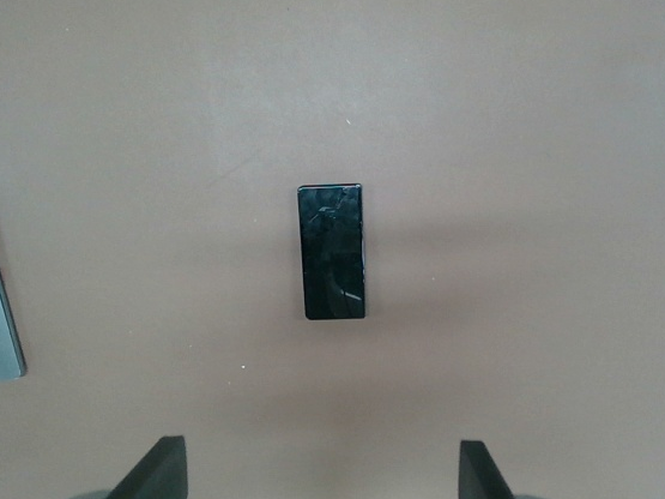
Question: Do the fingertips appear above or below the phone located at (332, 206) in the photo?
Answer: Below

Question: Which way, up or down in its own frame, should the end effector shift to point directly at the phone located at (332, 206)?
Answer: Up

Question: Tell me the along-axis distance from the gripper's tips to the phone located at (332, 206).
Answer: 37.4cm

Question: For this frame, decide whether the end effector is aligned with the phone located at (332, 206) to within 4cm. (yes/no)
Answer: No

